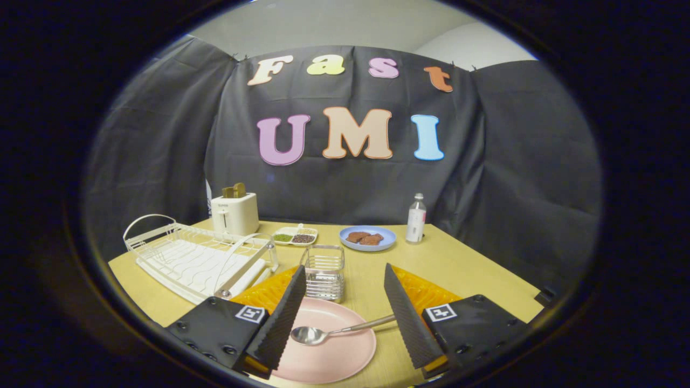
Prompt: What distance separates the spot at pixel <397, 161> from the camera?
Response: 34.8 inches

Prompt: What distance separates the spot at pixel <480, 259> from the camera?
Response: 15.2 inches

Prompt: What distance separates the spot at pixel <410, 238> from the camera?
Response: 23.6 inches

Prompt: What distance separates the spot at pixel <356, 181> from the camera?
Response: 35.4 inches

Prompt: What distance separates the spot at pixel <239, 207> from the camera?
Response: 19.1 inches

